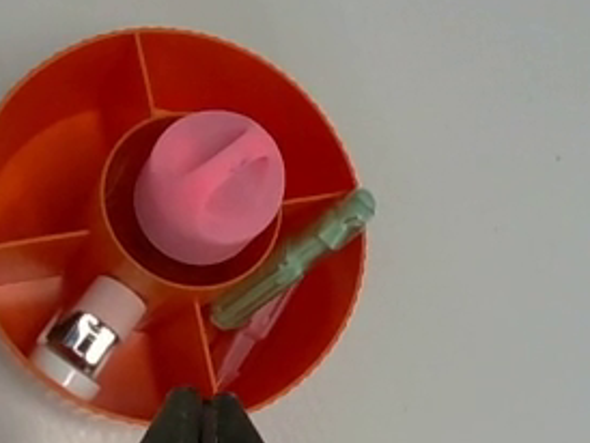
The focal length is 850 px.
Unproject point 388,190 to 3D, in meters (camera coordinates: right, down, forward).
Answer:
(0.048, -0.016, 0.450)

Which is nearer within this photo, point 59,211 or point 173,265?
point 173,265

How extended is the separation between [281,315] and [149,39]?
122 millimetres

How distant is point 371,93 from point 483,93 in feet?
0.23

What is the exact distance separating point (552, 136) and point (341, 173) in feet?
0.66

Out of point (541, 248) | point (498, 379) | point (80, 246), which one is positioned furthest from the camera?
point (541, 248)

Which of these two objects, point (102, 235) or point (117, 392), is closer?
point (102, 235)

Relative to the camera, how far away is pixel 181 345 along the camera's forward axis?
31.7cm

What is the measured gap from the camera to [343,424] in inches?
16.01

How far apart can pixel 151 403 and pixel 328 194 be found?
4.63 inches

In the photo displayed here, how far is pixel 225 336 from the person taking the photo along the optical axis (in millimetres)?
348

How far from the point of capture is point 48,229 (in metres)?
0.36

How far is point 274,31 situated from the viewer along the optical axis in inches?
17.74

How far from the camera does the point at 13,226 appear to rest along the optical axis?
0.35 meters

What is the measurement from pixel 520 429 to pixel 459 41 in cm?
21.4

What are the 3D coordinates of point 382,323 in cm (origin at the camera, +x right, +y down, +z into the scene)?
(4.3, 5.2, 42.8)

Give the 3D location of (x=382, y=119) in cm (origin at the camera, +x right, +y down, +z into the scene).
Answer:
(4.5, -5.3, 46.0)

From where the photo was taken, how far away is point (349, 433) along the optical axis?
40.6cm

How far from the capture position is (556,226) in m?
0.48

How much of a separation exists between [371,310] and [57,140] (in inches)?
6.86

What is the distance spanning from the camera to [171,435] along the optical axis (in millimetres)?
115

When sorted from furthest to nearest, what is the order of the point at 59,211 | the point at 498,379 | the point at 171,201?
the point at 498,379 → the point at 59,211 → the point at 171,201

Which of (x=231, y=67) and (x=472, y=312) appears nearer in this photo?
(x=231, y=67)
